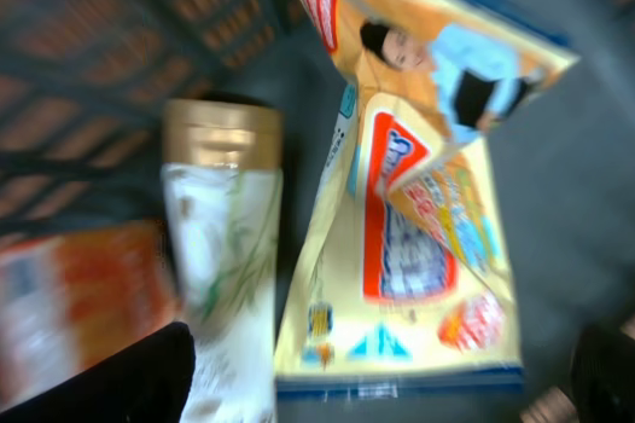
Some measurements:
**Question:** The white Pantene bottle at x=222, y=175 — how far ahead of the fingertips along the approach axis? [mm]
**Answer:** 74

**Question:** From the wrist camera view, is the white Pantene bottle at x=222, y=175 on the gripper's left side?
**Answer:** yep

